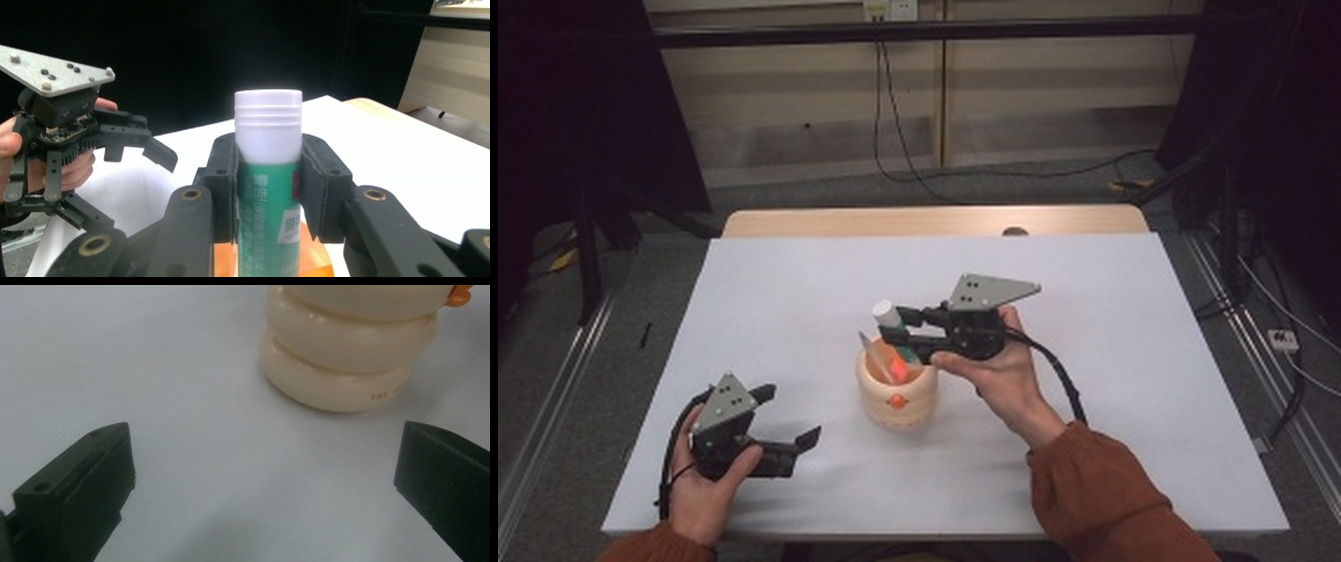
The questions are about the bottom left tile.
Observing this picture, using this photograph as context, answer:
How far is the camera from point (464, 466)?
0.066 meters

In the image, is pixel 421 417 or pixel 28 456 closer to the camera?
pixel 28 456

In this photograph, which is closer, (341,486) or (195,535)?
(195,535)

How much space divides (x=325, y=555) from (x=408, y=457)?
77 mm

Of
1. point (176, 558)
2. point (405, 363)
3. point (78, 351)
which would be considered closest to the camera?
point (176, 558)

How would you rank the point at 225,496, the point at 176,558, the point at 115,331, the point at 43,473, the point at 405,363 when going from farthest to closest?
the point at 115,331
the point at 405,363
the point at 225,496
the point at 176,558
the point at 43,473

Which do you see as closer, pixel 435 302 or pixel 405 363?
pixel 435 302

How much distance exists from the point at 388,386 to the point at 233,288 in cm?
19.8

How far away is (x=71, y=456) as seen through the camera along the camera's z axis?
0.072 metres

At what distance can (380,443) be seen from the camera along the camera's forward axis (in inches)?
7.24

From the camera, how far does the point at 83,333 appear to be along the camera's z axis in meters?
0.237

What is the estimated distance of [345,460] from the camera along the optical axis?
173 mm

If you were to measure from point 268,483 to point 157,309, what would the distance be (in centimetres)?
19.7

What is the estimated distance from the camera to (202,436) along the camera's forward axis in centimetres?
17.8

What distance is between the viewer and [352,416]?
196 millimetres

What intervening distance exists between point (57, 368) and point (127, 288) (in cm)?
12.7

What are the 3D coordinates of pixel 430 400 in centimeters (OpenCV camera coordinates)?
(13.0, -1.6, 21.2)

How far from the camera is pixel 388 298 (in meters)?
0.132

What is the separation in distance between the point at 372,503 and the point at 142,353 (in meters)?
0.186

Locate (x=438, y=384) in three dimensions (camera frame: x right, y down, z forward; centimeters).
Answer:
(14.3, -2.9, 22.4)

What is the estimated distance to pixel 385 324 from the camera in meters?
0.146

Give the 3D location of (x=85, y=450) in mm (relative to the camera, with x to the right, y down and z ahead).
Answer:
(-41, 7, 75)

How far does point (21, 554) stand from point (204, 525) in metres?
0.095
